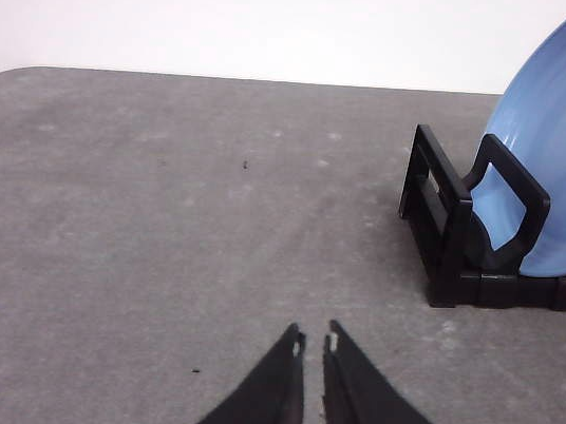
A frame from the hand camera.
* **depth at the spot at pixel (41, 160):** 45.6 centimeters.
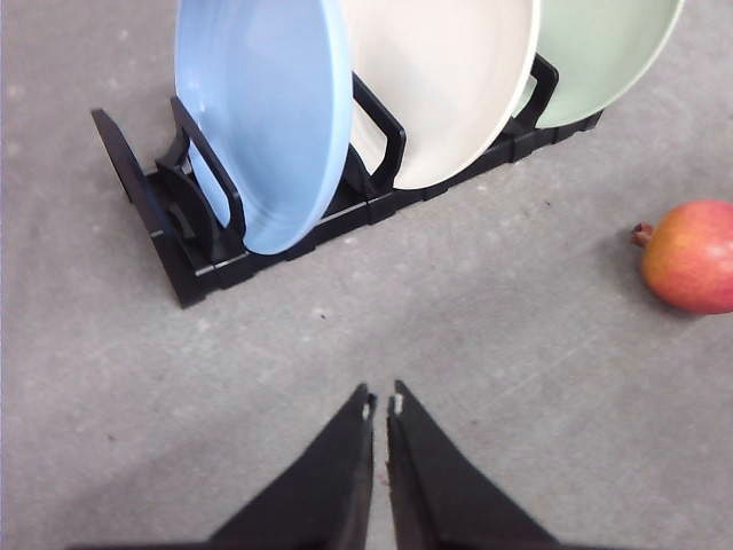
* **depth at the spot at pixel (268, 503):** 7.6 centimeters.
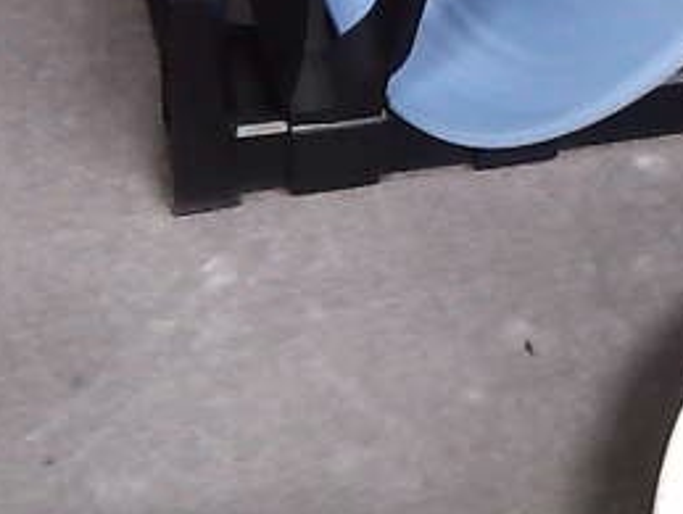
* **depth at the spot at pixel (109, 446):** 28.0 centimeters.
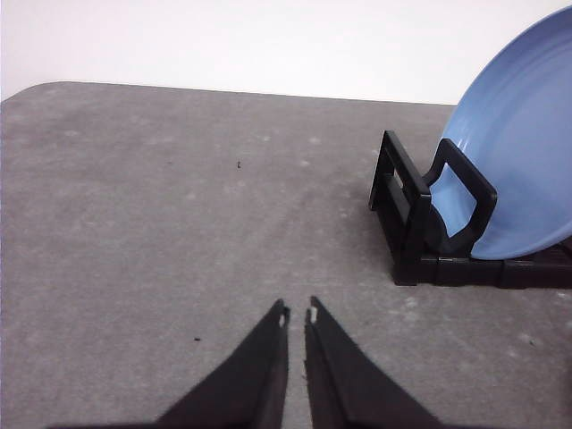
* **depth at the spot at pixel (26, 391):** 21.7 centimeters.
